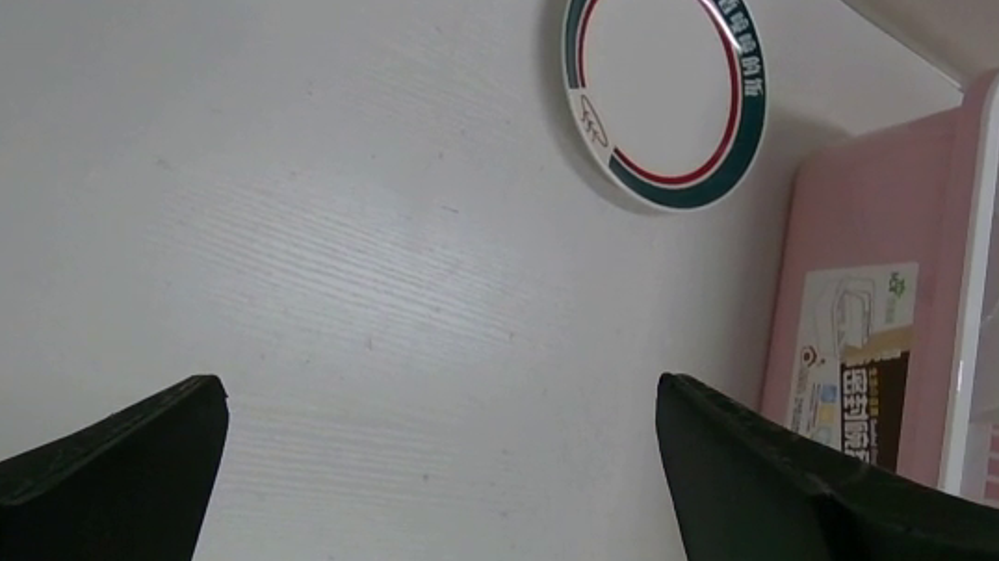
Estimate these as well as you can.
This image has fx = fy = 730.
Input: If the image centre were the origin and the x-axis pointed right, would the plate at (663, 54)'s x value be negative or positive?
Output: positive
Input: To push the plate at (663, 54) off the farther of the photo's left and right edges, which side of it do I poke, left or right?
Output: right
